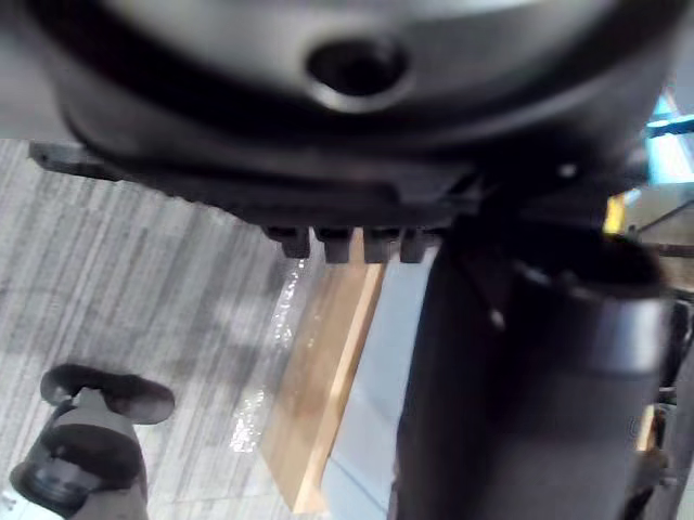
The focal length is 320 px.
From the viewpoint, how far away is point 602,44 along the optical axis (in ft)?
0.130

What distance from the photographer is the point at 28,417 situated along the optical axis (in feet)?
1.672

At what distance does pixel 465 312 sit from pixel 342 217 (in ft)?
0.130

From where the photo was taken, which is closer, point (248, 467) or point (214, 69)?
point (214, 69)

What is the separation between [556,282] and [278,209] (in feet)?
0.182

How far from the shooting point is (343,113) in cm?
4.8

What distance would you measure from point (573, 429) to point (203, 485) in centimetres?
82.1

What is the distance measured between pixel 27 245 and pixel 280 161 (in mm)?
656

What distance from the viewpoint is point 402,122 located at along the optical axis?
0.048 metres

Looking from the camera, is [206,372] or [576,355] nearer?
[576,355]

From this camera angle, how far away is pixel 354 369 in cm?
57.4

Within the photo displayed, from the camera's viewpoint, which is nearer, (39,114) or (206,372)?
(39,114)

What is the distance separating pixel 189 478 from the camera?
0.646m

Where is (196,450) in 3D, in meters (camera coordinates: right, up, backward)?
(-0.327, -0.342, -0.645)

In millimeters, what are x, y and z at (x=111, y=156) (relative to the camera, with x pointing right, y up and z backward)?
(-41, 20, -54)

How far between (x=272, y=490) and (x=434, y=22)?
91.8 centimetres

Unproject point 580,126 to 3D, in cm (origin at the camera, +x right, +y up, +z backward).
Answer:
(3.1, 2.2, -4.7)

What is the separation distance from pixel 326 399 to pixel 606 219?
1.901ft

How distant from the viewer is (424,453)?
6.0 centimetres

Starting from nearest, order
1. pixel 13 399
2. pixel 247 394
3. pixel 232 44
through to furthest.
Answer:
pixel 232 44
pixel 13 399
pixel 247 394

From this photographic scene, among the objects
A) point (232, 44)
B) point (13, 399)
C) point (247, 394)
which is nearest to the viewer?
point (232, 44)

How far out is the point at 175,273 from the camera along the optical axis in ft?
1.905

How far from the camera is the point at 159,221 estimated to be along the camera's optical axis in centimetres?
56.0
